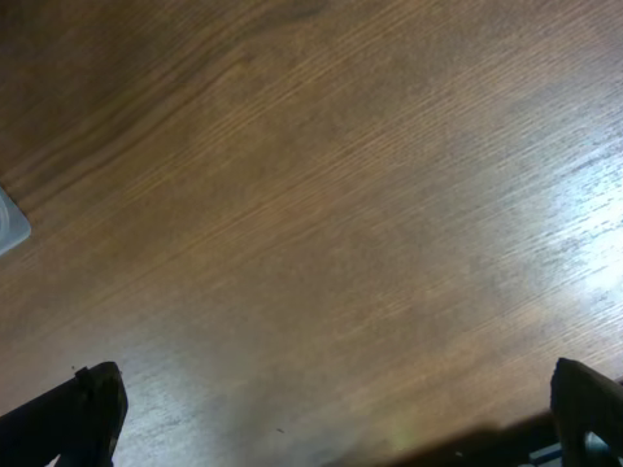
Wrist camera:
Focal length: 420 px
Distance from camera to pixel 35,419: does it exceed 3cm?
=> Yes
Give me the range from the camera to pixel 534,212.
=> Pixel 534,212 sits about 24.9cm away.
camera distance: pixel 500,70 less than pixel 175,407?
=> Yes
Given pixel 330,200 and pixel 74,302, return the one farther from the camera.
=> Pixel 74,302 is the farther one.
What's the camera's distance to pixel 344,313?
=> Around 28.7cm.
